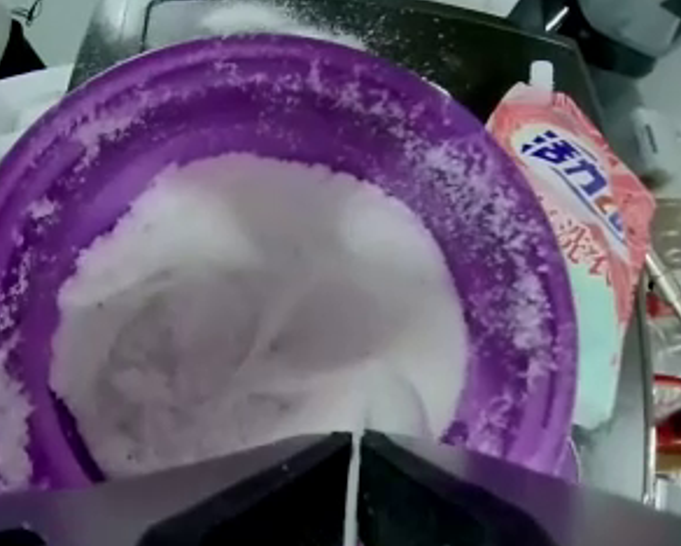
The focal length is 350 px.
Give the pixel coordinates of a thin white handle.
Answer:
[350, 512]

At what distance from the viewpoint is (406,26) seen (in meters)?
0.285

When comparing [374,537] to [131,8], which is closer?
[374,537]

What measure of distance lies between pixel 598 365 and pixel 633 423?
0.211 metres

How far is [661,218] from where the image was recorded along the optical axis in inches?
20.97

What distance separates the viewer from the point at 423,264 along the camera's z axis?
5.25 inches

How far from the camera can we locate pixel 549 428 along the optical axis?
0.092 metres

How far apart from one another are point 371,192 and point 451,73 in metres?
0.241

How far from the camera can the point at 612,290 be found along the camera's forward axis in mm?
211

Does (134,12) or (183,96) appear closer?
(183,96)

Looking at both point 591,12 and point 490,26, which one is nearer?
point 490,26

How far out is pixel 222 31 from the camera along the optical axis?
24.6 centimetres

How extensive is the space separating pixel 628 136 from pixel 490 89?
0.681m

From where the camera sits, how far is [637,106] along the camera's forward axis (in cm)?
85.4

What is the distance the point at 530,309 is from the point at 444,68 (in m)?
0.272

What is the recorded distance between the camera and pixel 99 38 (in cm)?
22.3

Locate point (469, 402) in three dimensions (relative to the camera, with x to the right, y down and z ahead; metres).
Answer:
(0.049, 0.050, 0.126)

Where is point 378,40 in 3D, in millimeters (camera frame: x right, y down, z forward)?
(33, -206, 276)
